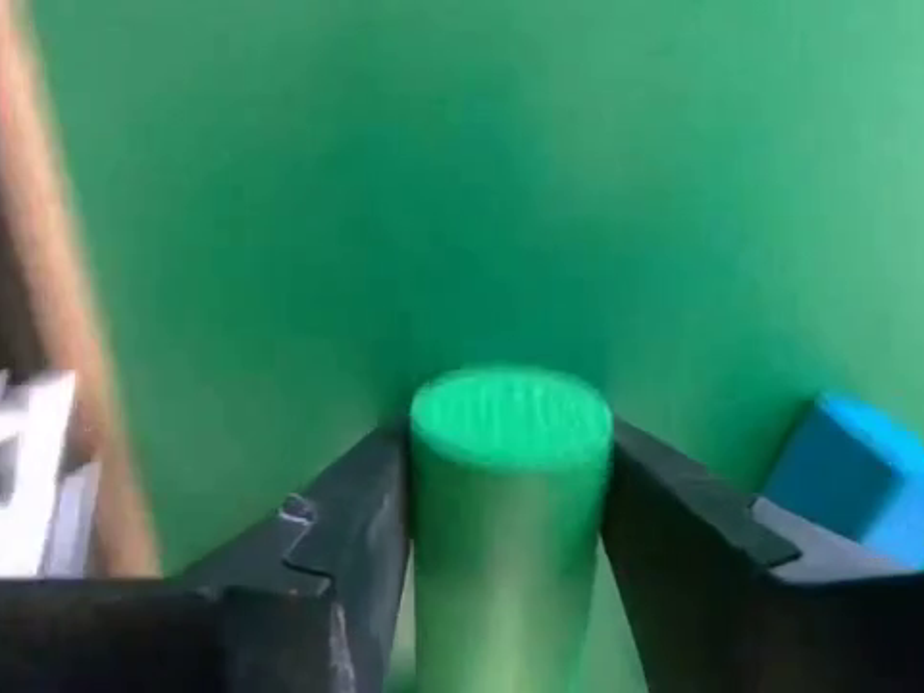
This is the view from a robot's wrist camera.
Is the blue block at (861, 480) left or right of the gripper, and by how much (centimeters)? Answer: 5.2 cm right
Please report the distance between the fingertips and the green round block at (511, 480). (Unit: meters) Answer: 0.028 m
